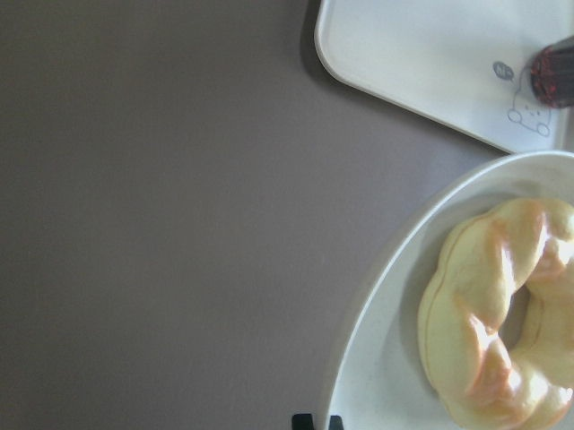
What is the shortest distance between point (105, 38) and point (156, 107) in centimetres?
5.3

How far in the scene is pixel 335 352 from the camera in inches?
5.71

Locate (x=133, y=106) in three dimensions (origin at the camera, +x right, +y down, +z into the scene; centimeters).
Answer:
(-10.3, -7.4, 27.7)

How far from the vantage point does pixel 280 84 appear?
1.023ft

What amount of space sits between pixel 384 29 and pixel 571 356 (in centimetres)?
27.4

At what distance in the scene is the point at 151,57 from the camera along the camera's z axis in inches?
11.09

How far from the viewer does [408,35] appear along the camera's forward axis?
0.349 metres

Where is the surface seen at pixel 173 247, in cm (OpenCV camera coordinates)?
(-7.7, 2.1, 28.3)

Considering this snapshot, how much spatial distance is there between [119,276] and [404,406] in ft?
0.627

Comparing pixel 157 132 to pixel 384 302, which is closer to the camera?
pixel 384 302

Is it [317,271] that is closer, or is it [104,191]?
[104,191]

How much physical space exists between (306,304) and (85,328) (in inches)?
5.94

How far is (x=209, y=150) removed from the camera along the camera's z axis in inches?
11.54

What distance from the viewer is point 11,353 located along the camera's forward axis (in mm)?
251

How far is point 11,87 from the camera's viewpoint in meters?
0.254

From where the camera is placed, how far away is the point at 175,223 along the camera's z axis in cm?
28.4

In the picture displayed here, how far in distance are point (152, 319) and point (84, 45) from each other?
0.604 feet

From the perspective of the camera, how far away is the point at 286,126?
0.313m

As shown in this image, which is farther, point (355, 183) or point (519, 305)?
point (355, 183)

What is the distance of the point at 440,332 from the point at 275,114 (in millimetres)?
204

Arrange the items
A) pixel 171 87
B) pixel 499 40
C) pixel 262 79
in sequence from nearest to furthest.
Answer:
pixel 171 87 < pixel 262 79 < pixel 499 40

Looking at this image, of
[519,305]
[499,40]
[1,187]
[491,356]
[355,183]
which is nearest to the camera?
[491,356]

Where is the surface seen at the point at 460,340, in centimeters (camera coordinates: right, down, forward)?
(6.4, 4.6, 15.5)
